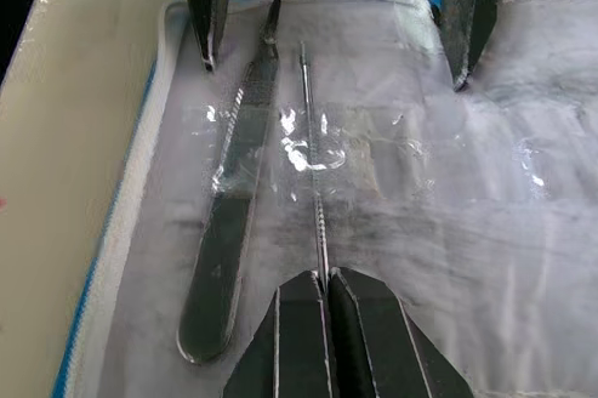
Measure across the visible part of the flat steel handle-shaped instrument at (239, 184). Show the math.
Actual size ≈ 1.1 cm
Edges: (214, 178), (256, 188)
Size in the image = √((256 − 214)² + (188 − 178)²) = 43 px
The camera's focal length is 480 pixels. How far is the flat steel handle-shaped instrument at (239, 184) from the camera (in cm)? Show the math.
Distance = focal length × actual size / size in the image = 480 × 1.1 / 43 = 12.3 cm
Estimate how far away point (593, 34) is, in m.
0.14
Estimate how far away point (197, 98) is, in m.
0.13
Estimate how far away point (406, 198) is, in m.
0.12
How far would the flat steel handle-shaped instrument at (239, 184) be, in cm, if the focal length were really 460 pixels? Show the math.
Distance = focal length × actual size / size in the image = 460 × 1.1 / 43 = 11.8 cm
